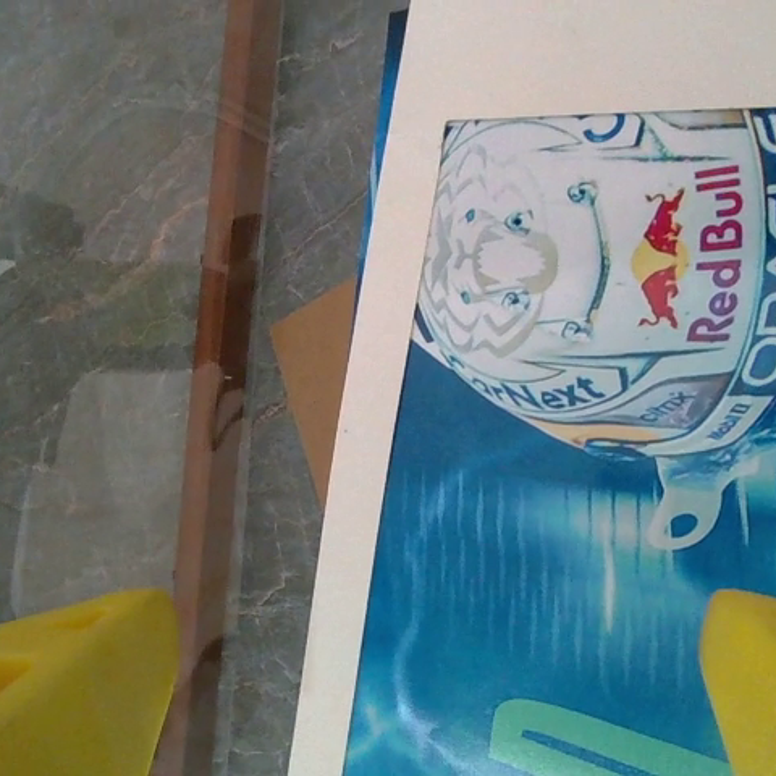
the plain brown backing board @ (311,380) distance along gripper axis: 16cm
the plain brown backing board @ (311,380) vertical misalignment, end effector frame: 4cm down
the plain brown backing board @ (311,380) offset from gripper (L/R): 5cm left
